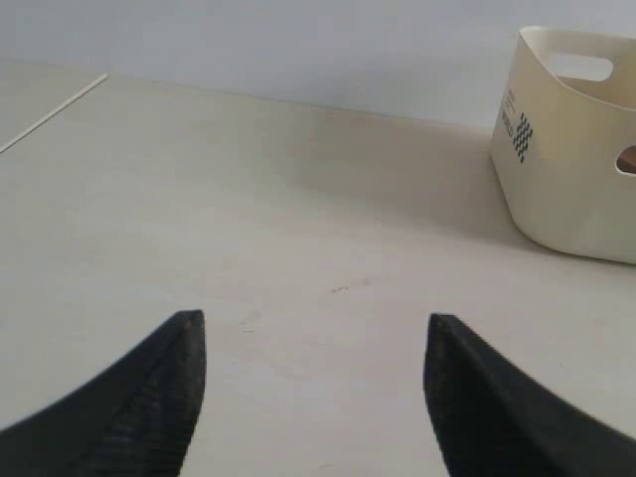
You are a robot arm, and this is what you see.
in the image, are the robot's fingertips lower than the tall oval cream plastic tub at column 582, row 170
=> Yes.
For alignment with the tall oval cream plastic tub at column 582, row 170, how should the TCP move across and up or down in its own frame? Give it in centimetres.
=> The sideways and vertical offset from the gripper's axis to the tall oval cream plastic tub at column 582, row 170 is 21.0 cm to the right and 3.1 cm down.
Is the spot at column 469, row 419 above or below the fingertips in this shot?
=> The spot at column 469, row 419 appears below the fingertips in the shot.
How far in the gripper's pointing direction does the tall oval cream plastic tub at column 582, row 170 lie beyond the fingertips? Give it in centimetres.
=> Around 27.8 cm to go.
